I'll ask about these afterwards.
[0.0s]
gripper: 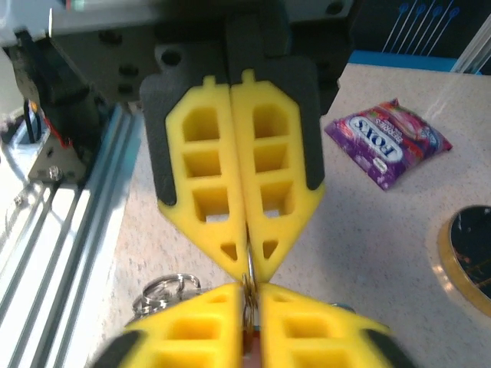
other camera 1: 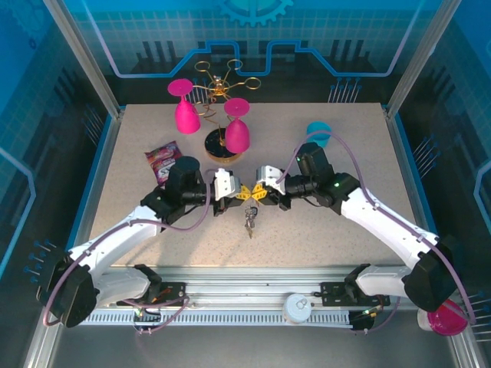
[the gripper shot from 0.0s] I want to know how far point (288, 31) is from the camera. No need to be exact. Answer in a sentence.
Relative to the camera, point (288, 31) sits at a depth of 9 centimetres.
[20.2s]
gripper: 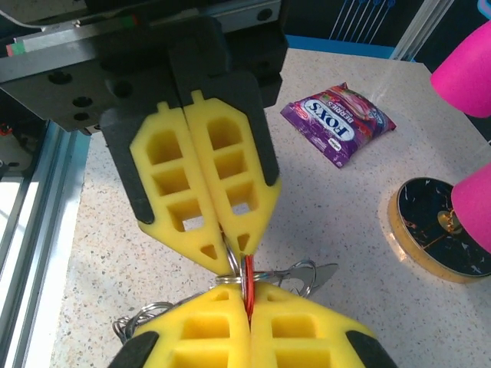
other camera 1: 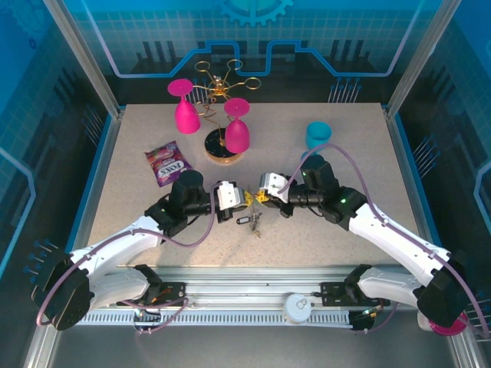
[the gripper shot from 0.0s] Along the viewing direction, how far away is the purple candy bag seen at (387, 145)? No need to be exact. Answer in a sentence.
The depth at the purple candy bag seen at (387, 145) is 44 centimetres.
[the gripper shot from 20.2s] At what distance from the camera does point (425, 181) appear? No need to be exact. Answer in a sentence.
The photo places point (425, 181) at a depth of 44 centimetres.
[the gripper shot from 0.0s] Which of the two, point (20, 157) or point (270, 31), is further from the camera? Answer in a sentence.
Of point (20, 157) and point (270, 31), the camera is farther from point (20, 157).
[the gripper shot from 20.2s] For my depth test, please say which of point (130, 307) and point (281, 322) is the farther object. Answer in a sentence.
Seen from the camera, of point (130, 307) and point (281, 322) the further one is point (130, 307).
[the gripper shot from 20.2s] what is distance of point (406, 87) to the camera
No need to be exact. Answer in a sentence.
The camera sees point (406, 87) at a depth of 64 centimetres.
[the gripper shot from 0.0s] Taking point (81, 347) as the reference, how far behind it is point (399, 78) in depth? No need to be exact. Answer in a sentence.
Point (399, 78) is more remote from the camera than point (81, 347) by 33 centimetres.
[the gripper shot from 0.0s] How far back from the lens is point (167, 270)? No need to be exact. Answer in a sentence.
Relative to the camera, point (167, 270) sits at a depth of 33 centimetres.
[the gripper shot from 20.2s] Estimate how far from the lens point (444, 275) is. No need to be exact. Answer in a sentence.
Point (444, 275) lies at roughly 37 centimetres from the camera.
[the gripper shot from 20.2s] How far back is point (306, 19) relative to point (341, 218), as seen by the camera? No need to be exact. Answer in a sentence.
Along the optical axis, point (306, 19) is offset behind point (341, 218) by 27 centimetres.
